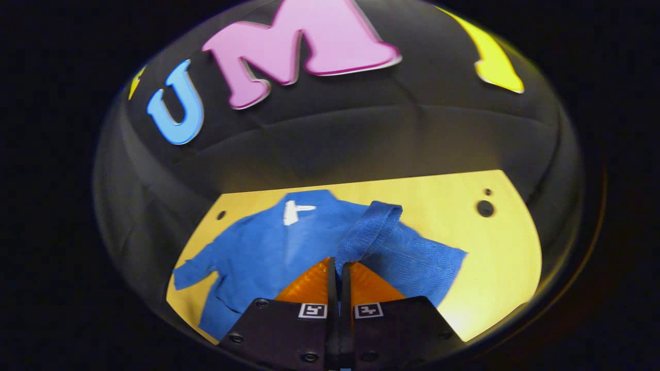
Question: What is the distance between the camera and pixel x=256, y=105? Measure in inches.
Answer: 11.0 in

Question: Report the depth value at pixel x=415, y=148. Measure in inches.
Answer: 12.4 in

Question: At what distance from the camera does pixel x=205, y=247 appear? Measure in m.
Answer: 0.386 m

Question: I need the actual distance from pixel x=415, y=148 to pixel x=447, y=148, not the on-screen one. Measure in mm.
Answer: 81 mm

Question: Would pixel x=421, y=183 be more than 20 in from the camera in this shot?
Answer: No

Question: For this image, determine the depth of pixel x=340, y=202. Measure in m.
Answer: 0.380 m

